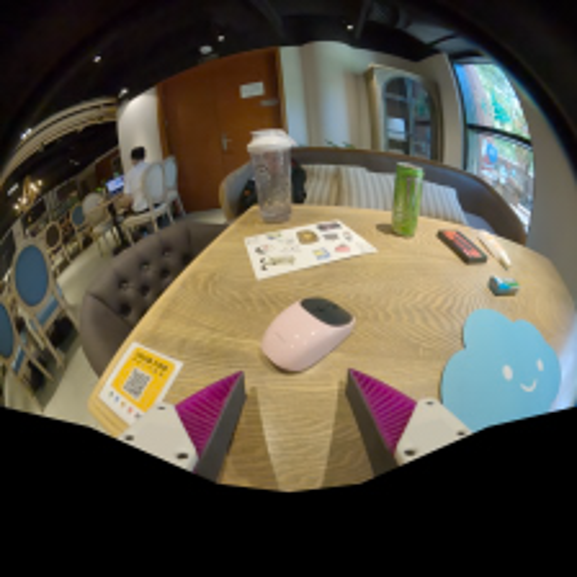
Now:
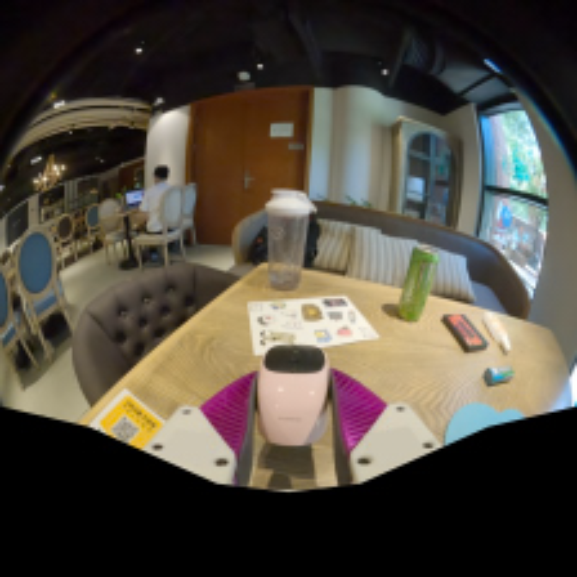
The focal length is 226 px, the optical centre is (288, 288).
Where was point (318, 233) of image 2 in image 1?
[304, 177]
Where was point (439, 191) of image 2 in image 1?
[421, 130]
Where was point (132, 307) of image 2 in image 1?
[132, 277]
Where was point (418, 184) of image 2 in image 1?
[399, 124]
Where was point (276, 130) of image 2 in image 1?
[247, 90]
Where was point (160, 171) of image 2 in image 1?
[137, 152]
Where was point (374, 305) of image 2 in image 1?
[368, 225]
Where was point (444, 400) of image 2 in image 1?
[453, 304]
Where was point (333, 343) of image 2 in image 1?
[332, 259]
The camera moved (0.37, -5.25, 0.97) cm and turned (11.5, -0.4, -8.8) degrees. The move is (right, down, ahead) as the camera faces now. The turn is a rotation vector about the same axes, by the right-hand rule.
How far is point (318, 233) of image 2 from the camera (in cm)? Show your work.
Same point in image 1: (304, 177)
Lens distortion: too large to triangulate
Depth by eye: about 138.5 cm
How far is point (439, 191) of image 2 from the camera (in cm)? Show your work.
Same point in image 1: (421, 130)
Lens distortion: too large to triangulate
Depth by eye: about 202.7 cm
